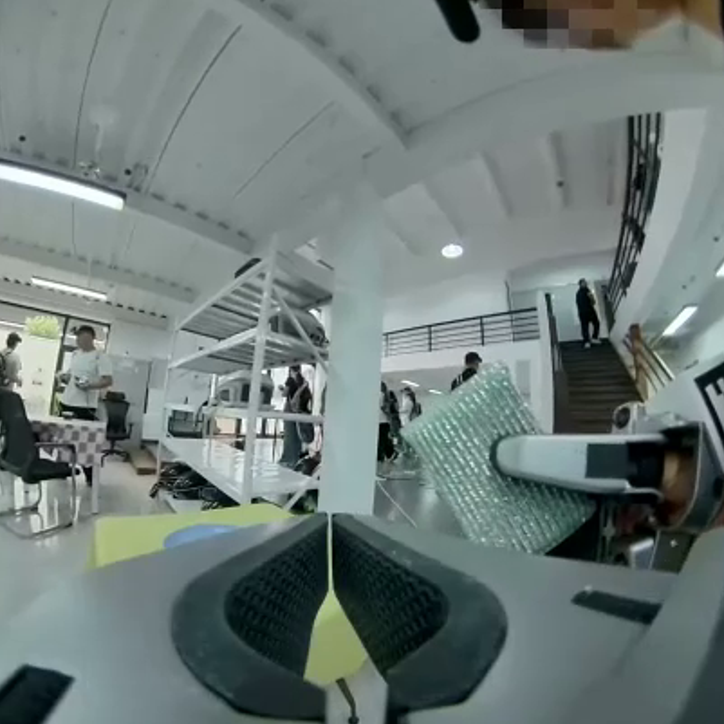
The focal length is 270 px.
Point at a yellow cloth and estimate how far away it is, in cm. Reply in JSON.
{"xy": [147, 537], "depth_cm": 60.7}
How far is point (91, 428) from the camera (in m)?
1.886
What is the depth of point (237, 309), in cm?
228.8
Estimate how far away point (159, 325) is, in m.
5.459
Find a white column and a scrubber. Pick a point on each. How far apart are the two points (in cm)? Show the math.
White column: pixel (354, 378), depth ~ 155.8 cm
Scrubber: pixel (466, 457), depth ~ 15.7 cm
Difference in the image plane ~ 11.9 cm
Depth difference = 155.8 - 15.7 = 140.1 cm
Total distance = sqrt(difference in the image plane**2 + depth difference**2) = sqrt(11.9**2 + 140.1**2) = 140.6 cm
